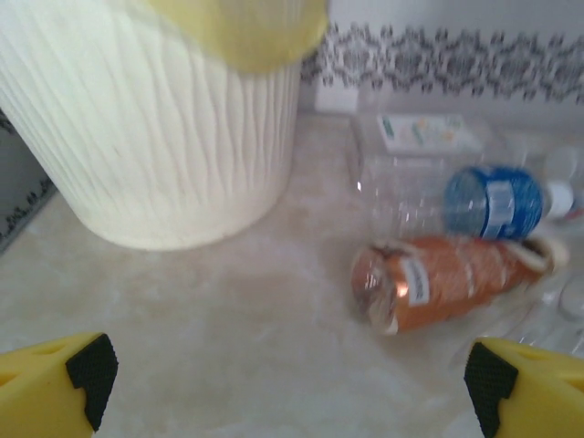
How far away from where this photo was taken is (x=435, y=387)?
0.225 m

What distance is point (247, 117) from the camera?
237mm

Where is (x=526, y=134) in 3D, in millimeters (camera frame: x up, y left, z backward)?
(107, -295, -436)

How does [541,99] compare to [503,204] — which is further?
[541,99]

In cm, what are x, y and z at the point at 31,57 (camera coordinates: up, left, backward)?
(8.2, 12.7, -17.7)

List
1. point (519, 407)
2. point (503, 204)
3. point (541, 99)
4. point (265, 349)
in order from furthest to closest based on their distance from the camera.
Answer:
point (541, 99), point (503, 204), point (265, 349), point (519, 407)

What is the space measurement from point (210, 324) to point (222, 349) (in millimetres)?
22

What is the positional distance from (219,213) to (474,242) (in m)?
0.185

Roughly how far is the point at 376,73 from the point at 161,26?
31.9 cm

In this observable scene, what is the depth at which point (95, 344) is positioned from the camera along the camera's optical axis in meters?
0.086

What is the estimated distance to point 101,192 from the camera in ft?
0.827

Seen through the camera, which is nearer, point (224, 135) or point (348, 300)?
point (224, 135)

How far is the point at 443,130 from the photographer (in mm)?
342

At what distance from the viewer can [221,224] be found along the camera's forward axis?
0.295 metres

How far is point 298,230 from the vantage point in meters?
0.319

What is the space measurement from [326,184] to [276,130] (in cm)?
10.7

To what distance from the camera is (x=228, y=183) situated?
26.8cm

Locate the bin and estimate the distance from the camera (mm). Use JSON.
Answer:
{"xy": [165, 137], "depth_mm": 217}
